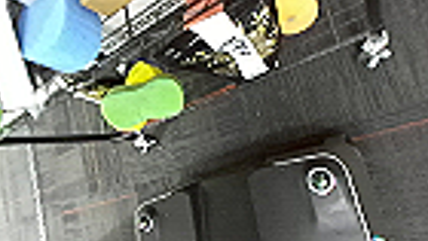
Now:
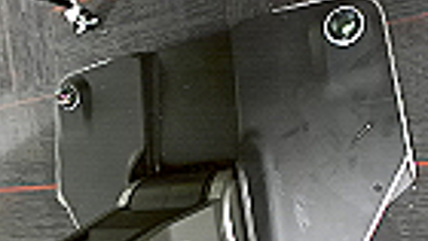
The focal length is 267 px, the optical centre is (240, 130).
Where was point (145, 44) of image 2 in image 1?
[191, 156]
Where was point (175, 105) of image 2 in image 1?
[217, 226]
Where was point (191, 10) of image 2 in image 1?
[222, 130]
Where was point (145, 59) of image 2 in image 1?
[193, 193]
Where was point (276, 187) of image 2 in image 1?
out of view
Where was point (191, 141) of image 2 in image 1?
out of view
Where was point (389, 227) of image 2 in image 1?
out of view
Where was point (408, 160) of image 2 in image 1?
out of view
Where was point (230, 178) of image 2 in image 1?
out of view
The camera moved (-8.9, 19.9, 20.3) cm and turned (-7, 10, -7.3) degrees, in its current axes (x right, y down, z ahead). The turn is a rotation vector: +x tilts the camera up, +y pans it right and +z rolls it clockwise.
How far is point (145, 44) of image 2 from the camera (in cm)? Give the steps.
Match in image 1: (191, 156)
Lens distortion: small
With the camera's turn undone = (191, 156) rotated by (7, -10, 7.3) degrees = (140, 114)
Parallax in y = 114 − 44 = 70 px
Pixels from centre = 114 − 130 = -16 px
Depth = (focal length × move down − pixels from centre × move ahead) ÷ parallax = (267 × 19.9 − (-16) × 20.3) ÷ 70 = (5313.3 − (-324.8)) ÷ 70 = 5638.1 ÷ 70 = 80.5 cm
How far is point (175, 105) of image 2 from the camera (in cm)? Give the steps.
Match in image 1: (217, 226)
Lens distortion: small
With the camera's turn undone = (217, 226) rotated by (7, -10, 7.3) degrees = (160, 187)
Parallax in y = 187 − 105 = 82 px
Pixels from centre = 187 − 130 = 57 px
Depth = (focal length × move down − pixels from centre × move ahead) ÷ parallax = (267 × 19.9 − 57 × 20.3) ÷ 82 = (5313.3 − 1157.1) ÷ 82 = 4156.2 ÷ 82 = 50.7 cm
